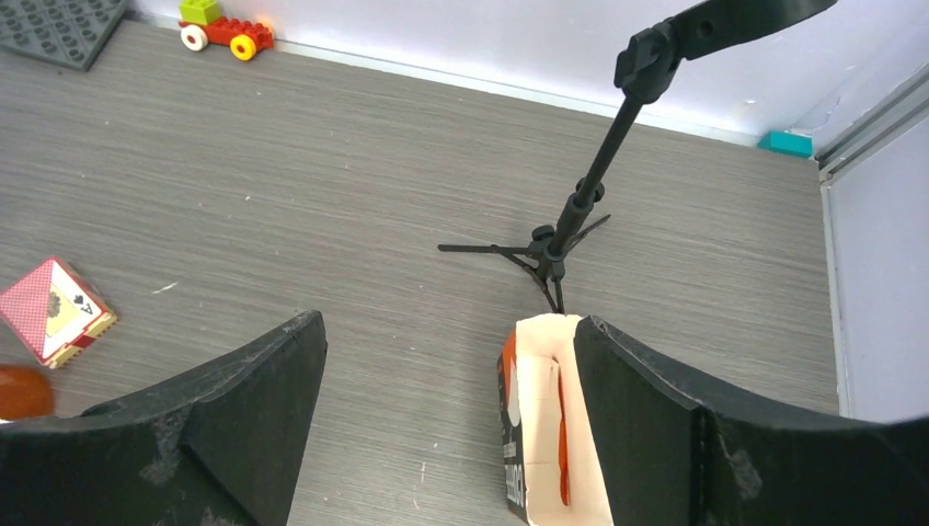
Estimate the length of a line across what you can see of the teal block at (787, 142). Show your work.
Physical span ≈ 6.0 cm
Edges: (762, 138), (813, 148)
Span in the image = √((813 - 762)² + (148 - 138)²) = 52 px
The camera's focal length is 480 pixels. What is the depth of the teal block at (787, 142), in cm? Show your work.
Depth = focal length × physical span / span in the image = 480 × 6.0 / 52 = 55.4 cm
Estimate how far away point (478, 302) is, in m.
0.480
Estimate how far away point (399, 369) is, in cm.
45.1
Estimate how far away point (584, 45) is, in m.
0.529
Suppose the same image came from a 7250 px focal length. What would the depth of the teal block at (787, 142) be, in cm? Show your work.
Depth = focal length × physical span / span in the image = 7250 × 6.0 / 52 = 836.5 cm
